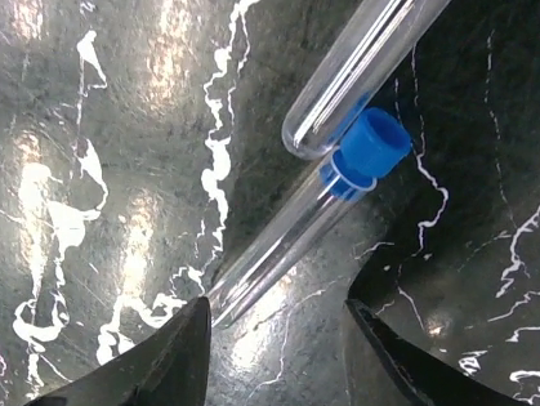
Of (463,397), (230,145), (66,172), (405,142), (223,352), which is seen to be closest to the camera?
(463,397)

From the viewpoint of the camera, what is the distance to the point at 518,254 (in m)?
0.121

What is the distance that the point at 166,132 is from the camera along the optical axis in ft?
0.438

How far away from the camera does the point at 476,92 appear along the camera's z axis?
0.341ft

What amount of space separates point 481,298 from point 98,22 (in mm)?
118

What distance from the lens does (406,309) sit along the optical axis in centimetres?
14.2

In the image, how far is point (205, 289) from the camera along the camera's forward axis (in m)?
0.163

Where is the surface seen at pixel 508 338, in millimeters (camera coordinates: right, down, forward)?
(66, 38, 136)

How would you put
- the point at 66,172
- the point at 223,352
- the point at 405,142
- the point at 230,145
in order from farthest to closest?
1. the point at 223,352
2. the point at 66,172
3. the point at 230,145
4. the point at 405,142

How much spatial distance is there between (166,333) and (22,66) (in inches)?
3.20

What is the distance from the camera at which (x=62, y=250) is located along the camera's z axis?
175 millimetres

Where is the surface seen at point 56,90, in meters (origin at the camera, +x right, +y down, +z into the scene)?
(-0.057, -0.030, 0.137)

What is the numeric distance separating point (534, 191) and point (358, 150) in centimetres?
4.2

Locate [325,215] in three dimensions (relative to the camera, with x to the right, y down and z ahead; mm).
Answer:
(14, 3, 127)

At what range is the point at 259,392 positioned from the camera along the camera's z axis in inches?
7.35

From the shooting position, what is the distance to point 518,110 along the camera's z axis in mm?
103

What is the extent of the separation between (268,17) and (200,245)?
71 mm

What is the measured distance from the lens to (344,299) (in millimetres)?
147

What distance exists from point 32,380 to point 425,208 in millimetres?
210

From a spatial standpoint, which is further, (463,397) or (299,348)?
(299,348)

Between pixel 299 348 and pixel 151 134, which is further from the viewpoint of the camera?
pixel 299 348

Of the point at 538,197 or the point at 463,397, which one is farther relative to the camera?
the point at 538,197

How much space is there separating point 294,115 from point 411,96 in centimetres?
2.6
